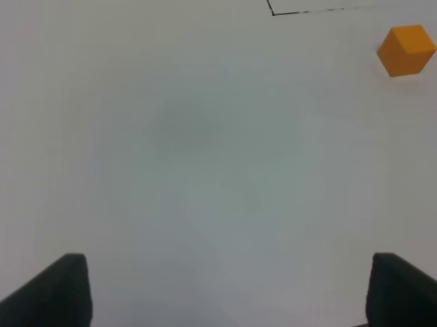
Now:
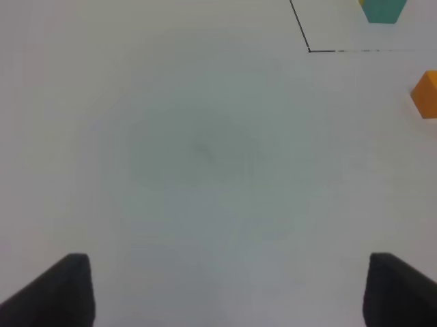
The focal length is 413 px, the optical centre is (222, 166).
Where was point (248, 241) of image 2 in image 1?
[222, 219]
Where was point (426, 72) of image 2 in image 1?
[391, 29]
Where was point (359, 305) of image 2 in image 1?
[336, 272]
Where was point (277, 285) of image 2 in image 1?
[254, 260]
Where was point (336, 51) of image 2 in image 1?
[300, 12]
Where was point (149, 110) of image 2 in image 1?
[109, 89]
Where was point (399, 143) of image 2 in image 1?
[368, 104]
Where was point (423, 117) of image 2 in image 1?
[391, 76]
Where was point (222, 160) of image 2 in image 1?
[190, 137]
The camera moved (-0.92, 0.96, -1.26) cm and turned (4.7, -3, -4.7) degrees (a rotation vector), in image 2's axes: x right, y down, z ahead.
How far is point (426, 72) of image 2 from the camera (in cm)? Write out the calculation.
Match in image 1: (391, 29)
Lens distortion: small
Corrected for the turn = (391, 29) rotated by (-4.7, 3, 4.7) degrees = (422, 78)
Parallax in y = 78 - 72 = 6 px, too small to triangulate
Estimated depth ≈ 47.8 cm
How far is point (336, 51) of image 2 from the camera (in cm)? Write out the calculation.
Match in image 1: (300, 12)
Lens distortion: small
Corrected for the turn = (300, 12) rotated by (-4.7, 3, 4.7) degrees = (331, 56)
Parallax in x = 331 - 336 = -5 px, too small to triangulate
Estimated depth ≈ 54.4 cm
